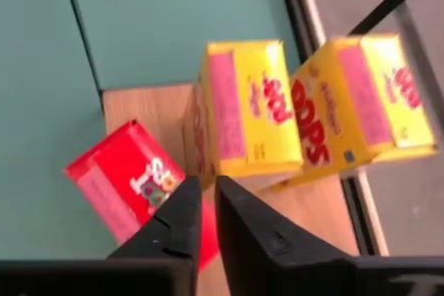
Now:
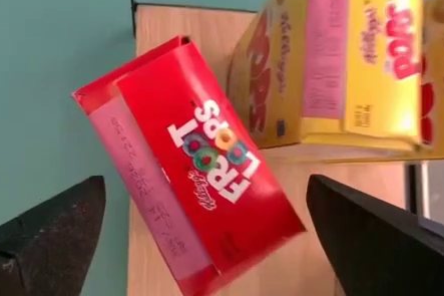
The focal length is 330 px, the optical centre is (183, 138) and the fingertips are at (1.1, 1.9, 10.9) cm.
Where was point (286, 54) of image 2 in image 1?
[208, 118]
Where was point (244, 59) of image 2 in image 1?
[189, 121]
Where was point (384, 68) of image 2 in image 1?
[267, 119]
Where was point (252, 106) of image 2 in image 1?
[198, 155]
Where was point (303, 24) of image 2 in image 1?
[212, 99]
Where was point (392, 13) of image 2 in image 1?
[266, 83]
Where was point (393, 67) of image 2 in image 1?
[273, 117]
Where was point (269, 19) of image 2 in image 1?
[197, 93]
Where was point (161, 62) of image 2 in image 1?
[120, 139]
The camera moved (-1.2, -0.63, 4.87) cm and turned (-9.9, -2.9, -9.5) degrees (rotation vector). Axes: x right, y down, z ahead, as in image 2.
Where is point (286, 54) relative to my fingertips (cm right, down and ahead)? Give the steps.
In image 1: (208, 118)
Lens distortion: small
Without the rotation = (208, 118) rotated by (9.9, 2.9, 9.5) degrees = (234, 66)
Parallax in x = 234 - 286 = -52 px
Pixels from centre = 234 - 183 = 51 px
Depth = (focal length · move right - pixels from centre · move ahead) / parallax = (330 · (-1.2) - 51 · 4.87) / (-52) = (-396 - 248.37) / (-52) = -644.37 / (-52) = 12.4 cm
Right of the camera = (x - centre x) · depth / focal length = (286 - 183) · 12.4 / 330 = 3.9 cm
Down from the camera = (y - centre y) · depth / focal length = (54 - 138) · 12.4 / 330 = -3.2 cm
From the fingertips = (right, down, depth) - fingertips = (3.9, -3.2, 12.4) - (1.1, 1.9, 10.9) = (2.8, -5.1, 1.5) cm
Would closing now pinch that exact spot? no
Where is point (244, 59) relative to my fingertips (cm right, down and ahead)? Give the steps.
In image 1: (189, 121)
Lens distortion: small
Without the rotation = (189, 121) rotated by (9.9, 2.9, 9.5) degrees = (214, 66)
Parallax in x = 214 - 244 = -30 px
Pixels from centre = 214 - 183 = 31 px
Depth = (focal length · move right - pixels from centre · move ahead) / parallax = (330 · (-1.2) - 31 · 4.87) / (-30) = (-396 - 150.97) / (-30) = -546.97 / (-30) = 18.2 cm
Right of the camera = (x - centre x) · depth / focal length = (244 - 183) · 18.2 / 330 = 3.4 cm
Down from the camera = (y - centre y) · depth / focal length = (59 - 138) · 18.2 / 330 = -4.4 cm
From the fingertips = (right, down, depth) - fingertips = (3.4, -4.4, 18.2) - (1.1, 1.9, 10.9) = (2.3, -6.3, 7.3) cm
Would closing now pinch that exact spot? no
